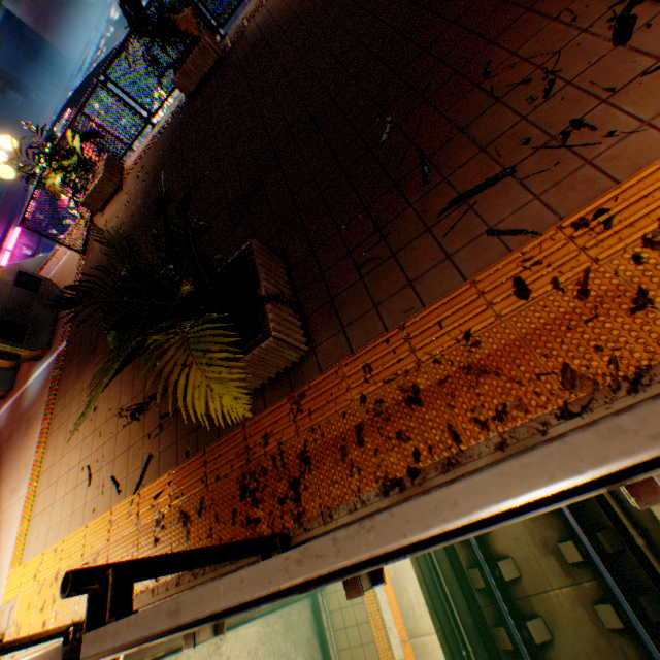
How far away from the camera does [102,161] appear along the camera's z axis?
729 centimetres

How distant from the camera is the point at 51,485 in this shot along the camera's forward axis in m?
4.47

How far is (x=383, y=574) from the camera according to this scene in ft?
8.24

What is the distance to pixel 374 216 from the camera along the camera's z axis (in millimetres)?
2645

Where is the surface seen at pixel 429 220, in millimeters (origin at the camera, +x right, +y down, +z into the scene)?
(699, -772, 2318)

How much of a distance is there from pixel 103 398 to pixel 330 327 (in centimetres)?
373

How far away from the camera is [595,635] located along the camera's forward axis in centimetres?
614

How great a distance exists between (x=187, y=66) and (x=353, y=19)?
159 inches

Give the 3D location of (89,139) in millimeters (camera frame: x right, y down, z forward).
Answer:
(-5587, -4414, 7656)

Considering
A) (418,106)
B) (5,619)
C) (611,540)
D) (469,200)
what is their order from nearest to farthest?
(469,200)
(418,106)
(5,619)
(611,540)

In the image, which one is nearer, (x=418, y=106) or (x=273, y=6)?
(x=418, y=106)

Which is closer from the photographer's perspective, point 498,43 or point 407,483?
point 407,483

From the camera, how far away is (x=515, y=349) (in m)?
1.71

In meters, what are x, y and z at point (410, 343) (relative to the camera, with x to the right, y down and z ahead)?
(0.51, 0.09, 2.07)

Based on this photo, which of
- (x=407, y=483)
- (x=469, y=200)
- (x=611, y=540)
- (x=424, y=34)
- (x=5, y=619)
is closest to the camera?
(x=407, y=483)

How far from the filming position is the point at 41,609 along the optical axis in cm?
351

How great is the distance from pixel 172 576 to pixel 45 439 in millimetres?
4061

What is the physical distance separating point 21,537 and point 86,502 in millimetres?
1733

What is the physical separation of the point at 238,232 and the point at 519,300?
3.09 m

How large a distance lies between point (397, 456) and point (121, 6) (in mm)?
8551

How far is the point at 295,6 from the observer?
5.26 metres

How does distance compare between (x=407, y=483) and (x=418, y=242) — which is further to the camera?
(x=418, y=242)

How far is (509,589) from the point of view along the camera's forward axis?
7.05m
